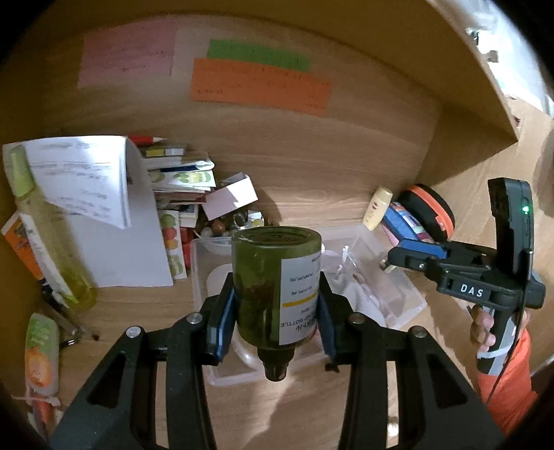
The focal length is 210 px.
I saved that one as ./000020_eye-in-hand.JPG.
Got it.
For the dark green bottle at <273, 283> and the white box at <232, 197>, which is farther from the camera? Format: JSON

{"result": "white box"}

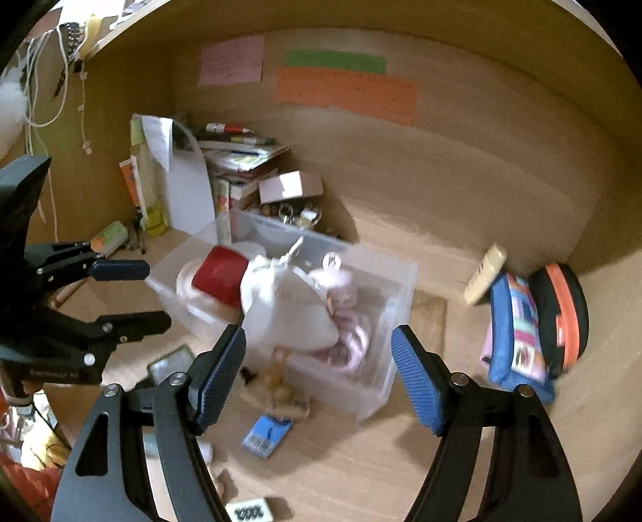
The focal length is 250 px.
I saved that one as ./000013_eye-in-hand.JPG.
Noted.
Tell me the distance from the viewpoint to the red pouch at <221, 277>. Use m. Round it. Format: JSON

{"result_m": 0.22}

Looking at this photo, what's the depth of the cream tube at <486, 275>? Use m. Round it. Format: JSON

{"result_m": 0.29}

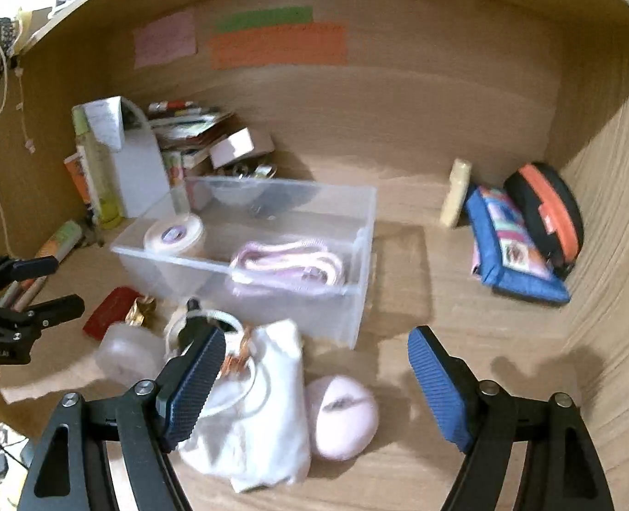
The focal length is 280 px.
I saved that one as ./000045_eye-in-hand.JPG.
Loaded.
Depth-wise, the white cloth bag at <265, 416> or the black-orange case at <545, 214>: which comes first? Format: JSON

{"result": "white cloth bag"}

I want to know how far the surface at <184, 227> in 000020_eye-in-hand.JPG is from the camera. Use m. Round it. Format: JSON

{"result_m": 0.23}

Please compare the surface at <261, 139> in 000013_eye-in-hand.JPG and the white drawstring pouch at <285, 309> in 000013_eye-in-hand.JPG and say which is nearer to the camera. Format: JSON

{"result": "white drawstring pouch at <285, 309> in 000013_eye-in-hand.JPG"}

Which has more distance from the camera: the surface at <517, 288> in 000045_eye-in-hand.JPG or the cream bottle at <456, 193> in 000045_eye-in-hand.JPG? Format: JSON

{"result": "cream bottle at <456, 193> in 000045_eye-in-hand.JPG"}

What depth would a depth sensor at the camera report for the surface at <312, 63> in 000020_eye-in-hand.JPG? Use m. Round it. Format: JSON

{"result_m": 0.24}

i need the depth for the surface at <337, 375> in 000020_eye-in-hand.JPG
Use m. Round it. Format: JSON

{"result_m": 0.20}

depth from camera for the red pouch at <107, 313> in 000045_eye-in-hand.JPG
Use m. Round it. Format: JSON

{"result_m": 0.24}

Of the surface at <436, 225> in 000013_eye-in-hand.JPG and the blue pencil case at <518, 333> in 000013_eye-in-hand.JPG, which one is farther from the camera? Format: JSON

{"result": "surface at <436, 225> in 000013_eye-in-hand.JPG"}

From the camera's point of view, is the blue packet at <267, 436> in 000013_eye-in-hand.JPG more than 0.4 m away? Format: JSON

{"result": false}

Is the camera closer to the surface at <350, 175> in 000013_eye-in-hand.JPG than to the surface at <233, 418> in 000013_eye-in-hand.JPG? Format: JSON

{"result": false}

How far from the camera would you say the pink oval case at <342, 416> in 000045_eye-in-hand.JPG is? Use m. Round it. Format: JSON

{"result_m": 0.16}

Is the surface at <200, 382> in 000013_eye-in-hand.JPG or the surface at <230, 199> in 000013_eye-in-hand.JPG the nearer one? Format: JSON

{"result": "surface at <200, 382> in 000013_eye-in-hand.JPG"}

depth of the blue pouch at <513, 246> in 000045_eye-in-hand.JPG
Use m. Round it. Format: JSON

{"result_m": 0.25}

